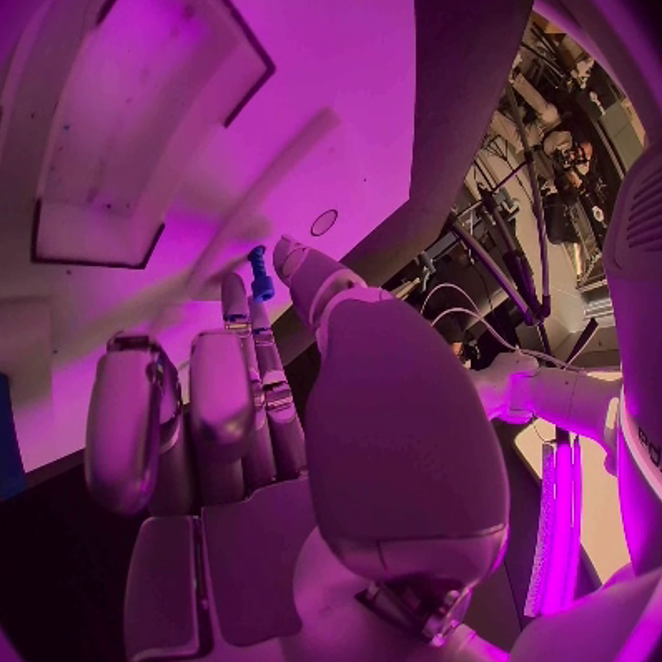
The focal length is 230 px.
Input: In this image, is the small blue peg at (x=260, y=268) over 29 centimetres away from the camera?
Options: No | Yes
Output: No
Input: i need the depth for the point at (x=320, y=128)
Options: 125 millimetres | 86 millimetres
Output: 86 millimetres
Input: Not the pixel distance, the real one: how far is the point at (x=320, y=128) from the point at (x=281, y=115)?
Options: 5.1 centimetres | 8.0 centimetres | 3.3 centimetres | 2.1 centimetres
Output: 2.1 centimetres
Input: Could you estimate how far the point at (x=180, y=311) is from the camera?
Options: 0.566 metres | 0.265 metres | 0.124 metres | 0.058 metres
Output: 0.124 metres
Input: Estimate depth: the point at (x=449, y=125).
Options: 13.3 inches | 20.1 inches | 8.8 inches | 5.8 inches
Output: 5.8 inches
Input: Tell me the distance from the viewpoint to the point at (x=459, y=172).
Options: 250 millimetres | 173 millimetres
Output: 250 millimetres
